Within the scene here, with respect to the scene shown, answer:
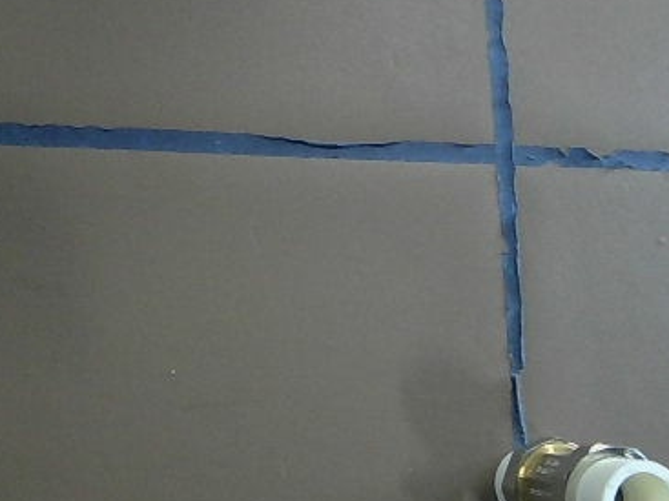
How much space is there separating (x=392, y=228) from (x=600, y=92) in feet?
0.43

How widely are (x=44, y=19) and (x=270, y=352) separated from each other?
0.17m

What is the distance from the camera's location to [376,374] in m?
0.37

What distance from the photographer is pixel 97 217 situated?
361 millimetres

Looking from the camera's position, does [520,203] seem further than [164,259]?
Yes

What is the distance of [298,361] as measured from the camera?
36.7 cm

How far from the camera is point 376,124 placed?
1.291 feet

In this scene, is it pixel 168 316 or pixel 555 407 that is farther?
pixel 555 407

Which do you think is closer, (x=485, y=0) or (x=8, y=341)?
(x=8, y=341)

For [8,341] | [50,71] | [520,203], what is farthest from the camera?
[520,203]

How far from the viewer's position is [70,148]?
36.3 cm

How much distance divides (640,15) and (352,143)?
17.1 cm

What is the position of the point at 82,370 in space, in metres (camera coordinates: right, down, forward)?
(-0.102, 0.049, 0.348)

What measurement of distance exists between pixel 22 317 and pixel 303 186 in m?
0.13

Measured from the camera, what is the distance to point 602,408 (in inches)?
15.44

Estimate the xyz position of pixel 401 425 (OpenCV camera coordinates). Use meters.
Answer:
(0.030, 0.077, 0.371)

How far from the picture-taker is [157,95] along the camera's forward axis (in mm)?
375

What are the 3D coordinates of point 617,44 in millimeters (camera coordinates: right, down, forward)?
(143, -104, 428)

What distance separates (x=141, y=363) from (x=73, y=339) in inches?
1.12

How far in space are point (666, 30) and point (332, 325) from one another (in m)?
0.23

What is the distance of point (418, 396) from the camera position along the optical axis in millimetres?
375

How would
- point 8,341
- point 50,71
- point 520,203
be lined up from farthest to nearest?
1. point 520,203
2. point 50,71
3. point 8,341

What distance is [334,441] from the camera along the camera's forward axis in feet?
1.19
